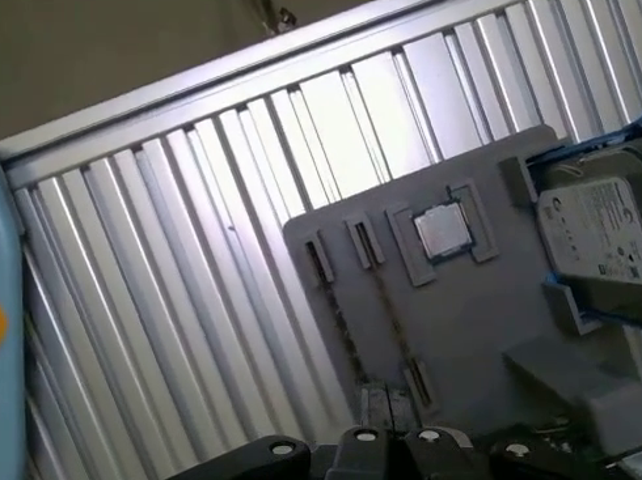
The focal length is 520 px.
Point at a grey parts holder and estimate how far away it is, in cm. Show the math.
Pixel: (418, 298)
Opposite edges: (329, 351), (548, 270)
Size in pixels = sqrt((548 - 329)^2 + (351 - 270)^2) = 233 px
Physical size ≈ 16.7 cm
Depth = focal length * physical size / size in pixels = 520 * 16.7 / 233 = 37.3 cm
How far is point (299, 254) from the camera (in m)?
0.364
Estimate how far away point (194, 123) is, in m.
0.367
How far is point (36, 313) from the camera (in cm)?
37.2
